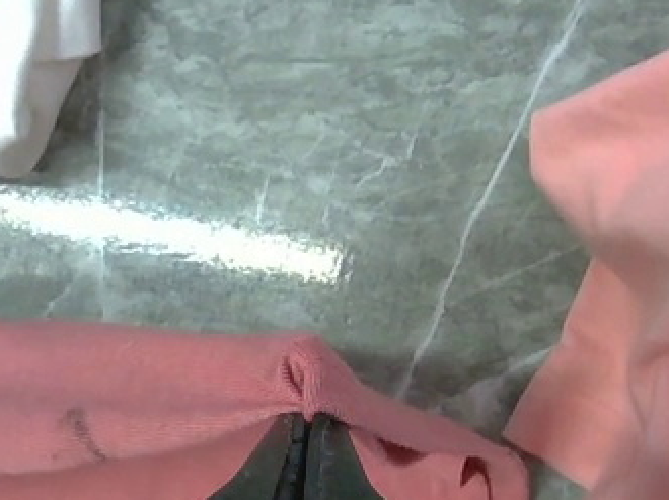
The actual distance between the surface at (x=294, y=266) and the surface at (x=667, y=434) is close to 15 centimeters.
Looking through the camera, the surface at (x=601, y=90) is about 23 centimeters away.
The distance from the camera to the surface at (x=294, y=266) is 29 centimeters.
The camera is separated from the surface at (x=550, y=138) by 25 centimeters.
